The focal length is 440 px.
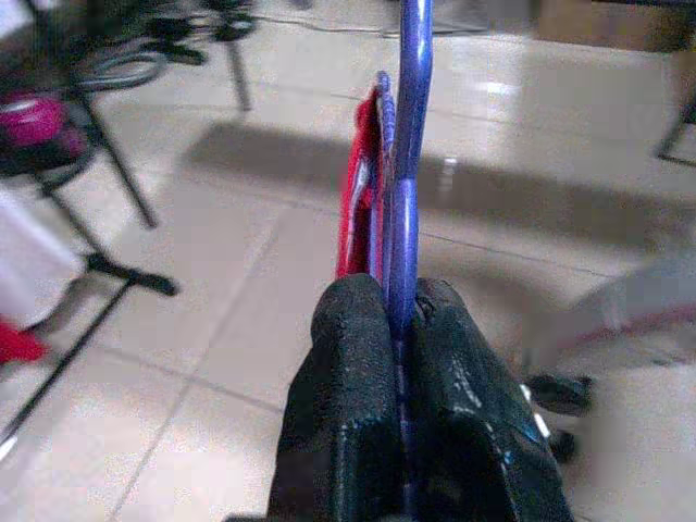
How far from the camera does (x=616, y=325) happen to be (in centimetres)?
44.4

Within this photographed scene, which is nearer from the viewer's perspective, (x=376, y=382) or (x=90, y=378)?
(x=376, y=382)

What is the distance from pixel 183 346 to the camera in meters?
0.964

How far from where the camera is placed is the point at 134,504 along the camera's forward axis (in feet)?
2.563

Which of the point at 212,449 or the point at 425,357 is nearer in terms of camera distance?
the point at 425,357

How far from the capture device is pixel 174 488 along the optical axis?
801mm

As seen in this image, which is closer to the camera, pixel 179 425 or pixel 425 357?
pixel 425 357

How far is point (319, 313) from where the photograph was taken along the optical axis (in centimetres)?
7.9

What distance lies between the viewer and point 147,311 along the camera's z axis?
101.4 cm

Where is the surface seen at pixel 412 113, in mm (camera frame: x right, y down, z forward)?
(10, -25, 75)

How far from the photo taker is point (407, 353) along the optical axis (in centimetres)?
7.6

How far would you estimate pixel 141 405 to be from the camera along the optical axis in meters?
0.890

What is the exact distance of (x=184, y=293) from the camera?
104.3 centimetres

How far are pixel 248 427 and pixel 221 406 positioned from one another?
0.239 feet

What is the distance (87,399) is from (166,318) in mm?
221

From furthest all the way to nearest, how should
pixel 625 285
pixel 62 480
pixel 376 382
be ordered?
pixel 62 480
pixel 625 285
pixel 376 382

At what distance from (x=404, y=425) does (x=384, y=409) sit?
0.037ft

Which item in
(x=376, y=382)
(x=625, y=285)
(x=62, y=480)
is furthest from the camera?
(x=62, y=480)

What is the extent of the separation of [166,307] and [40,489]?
15.85 inches

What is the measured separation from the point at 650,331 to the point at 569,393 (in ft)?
0.574

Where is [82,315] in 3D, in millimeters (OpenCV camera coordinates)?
(-616, 119, 1007)

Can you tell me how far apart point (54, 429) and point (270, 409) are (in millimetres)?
419

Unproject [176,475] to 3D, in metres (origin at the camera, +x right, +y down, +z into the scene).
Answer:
(-0.323, 0.392, 0.816)
